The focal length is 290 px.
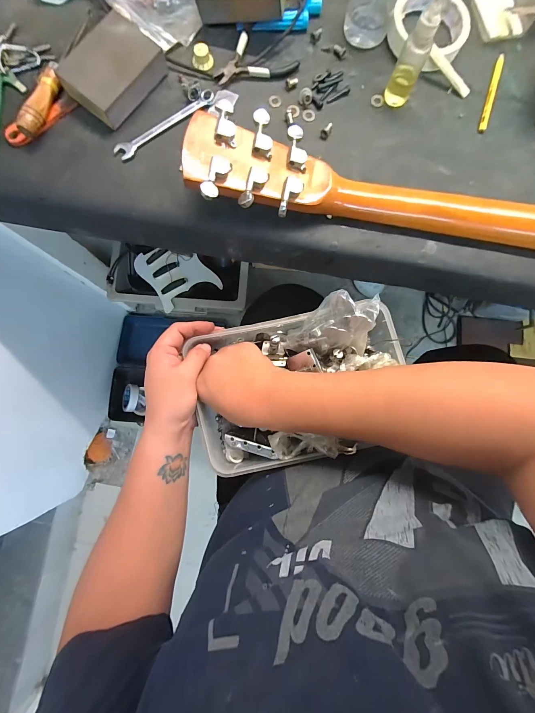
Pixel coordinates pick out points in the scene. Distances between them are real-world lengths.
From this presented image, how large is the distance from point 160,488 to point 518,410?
353 millimetres

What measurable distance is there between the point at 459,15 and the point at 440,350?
1.773 feet

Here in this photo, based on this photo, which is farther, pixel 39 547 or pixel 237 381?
pixel 39 547

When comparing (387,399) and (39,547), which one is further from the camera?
(39,547)

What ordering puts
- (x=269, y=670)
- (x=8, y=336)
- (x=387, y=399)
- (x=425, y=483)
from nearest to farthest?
(x=269, y=670) → (x=387, y=399) → (x=425, y=483) → (x=8, y=336)

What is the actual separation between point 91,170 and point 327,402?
37.9 cm

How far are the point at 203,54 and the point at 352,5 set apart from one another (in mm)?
188

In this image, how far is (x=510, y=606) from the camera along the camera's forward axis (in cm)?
15.9

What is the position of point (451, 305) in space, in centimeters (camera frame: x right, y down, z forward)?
(66.5, -18.3, 103.4)

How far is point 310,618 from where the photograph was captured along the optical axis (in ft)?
0.593

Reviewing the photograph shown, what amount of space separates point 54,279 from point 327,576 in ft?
2.866

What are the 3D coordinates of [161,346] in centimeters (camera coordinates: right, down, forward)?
(-12.8, -1.3, 34.8)

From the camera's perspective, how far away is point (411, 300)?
1063 mm

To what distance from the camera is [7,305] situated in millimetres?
601

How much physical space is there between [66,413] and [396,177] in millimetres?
941

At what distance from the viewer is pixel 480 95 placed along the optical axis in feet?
1.150

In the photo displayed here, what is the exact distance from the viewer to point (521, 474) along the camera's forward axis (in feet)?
0.710

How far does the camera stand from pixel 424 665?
0.517 ft

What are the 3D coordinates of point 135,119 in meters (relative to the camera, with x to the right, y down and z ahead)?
(-0.159, -0.286, 0.345)

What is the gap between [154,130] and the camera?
0.336 meters

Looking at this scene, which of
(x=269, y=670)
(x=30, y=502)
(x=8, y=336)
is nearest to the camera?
(x=269, y=670)

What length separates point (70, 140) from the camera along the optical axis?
34.0 centimetres

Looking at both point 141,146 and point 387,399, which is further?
point 141,146
